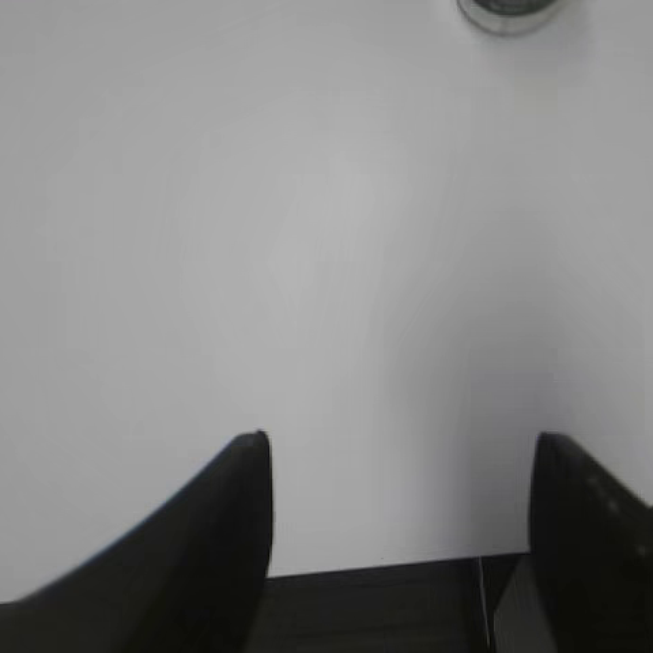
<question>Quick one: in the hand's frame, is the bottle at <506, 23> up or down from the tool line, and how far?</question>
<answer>up by 0.086 m</answer>
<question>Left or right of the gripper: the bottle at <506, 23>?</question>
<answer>right</answer>
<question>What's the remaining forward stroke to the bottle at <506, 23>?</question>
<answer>0.276 m</answer>
